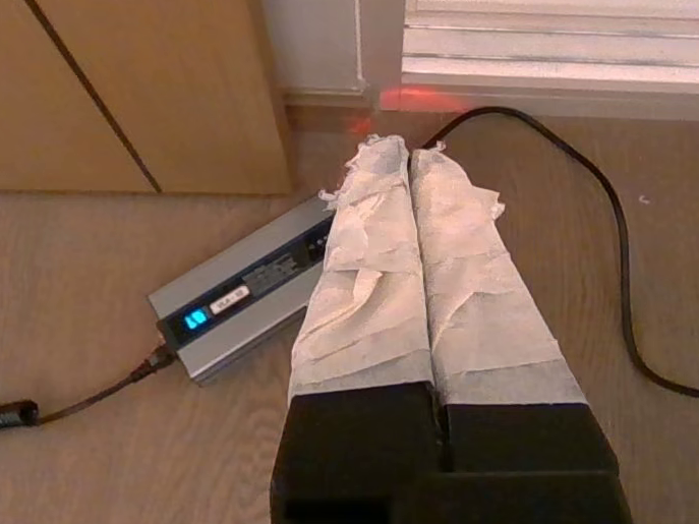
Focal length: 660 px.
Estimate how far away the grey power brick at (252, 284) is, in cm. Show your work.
Physical size ≈ 10.0 cm
Endpoints: (229, 247), (277, 325)
Size in pixels = √((277 − 229)² + (325 − 247)²) = 92 px
Depth = focal length × physical size ÷ size in pixels = 660 × 10.0 ÷ 92 = 71.7 cm
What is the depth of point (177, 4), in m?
0.49
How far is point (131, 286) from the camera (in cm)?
76.2
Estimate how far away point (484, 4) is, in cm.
81.5
